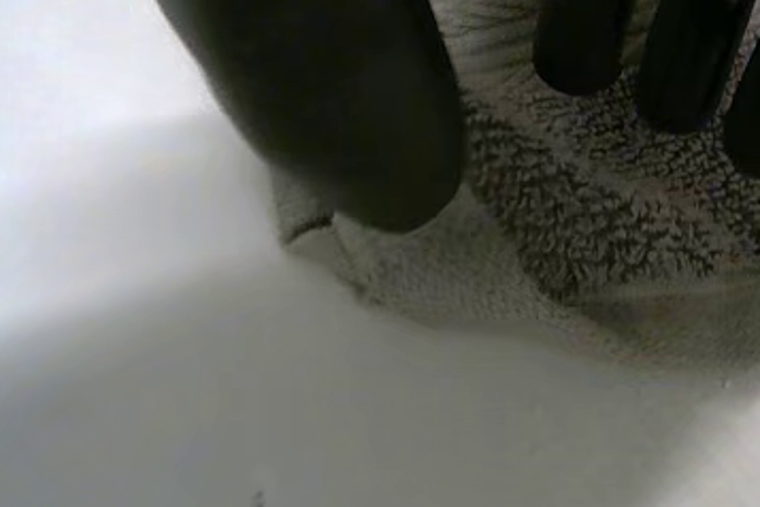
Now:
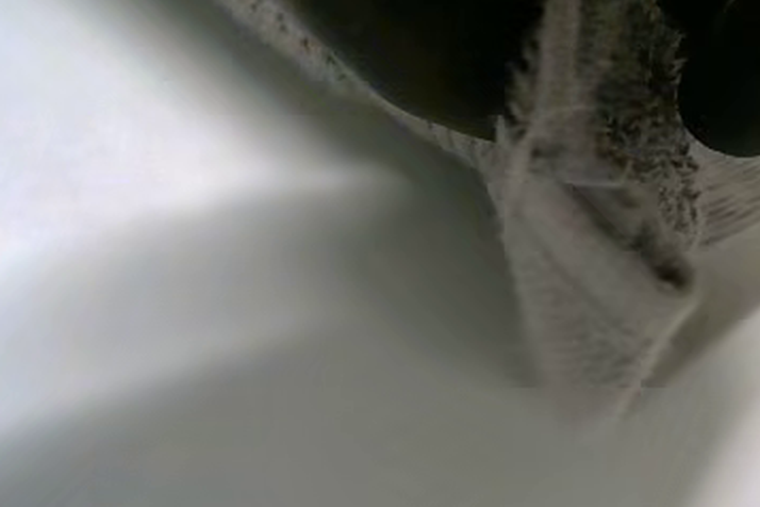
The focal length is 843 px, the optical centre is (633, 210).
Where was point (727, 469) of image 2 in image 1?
out of view
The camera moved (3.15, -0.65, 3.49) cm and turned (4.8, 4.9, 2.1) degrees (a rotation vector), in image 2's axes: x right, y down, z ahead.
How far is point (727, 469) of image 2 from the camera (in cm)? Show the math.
Match in image 1: out of view, so can't triangulate
Estimated depth ≈ 15.3 cm
